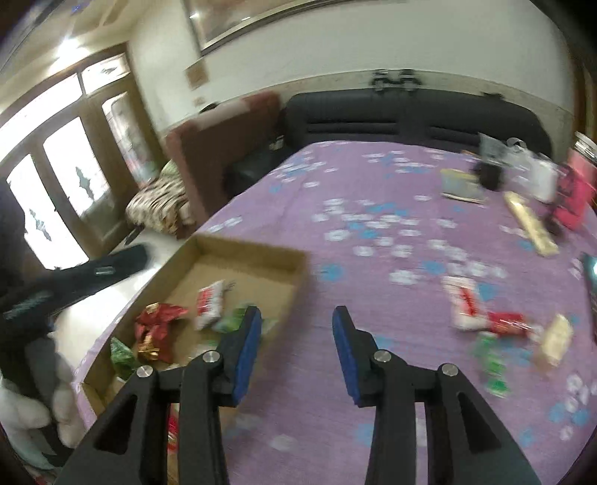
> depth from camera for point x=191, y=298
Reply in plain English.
It's about 28.7 cm away.
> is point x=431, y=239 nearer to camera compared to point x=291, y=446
no
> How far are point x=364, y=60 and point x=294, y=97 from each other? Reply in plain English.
Around 58.1 cm, point to point.
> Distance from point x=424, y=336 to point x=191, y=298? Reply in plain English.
28.5 cm or so.
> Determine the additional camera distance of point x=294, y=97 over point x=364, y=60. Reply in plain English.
I'd say 29.4 cm.
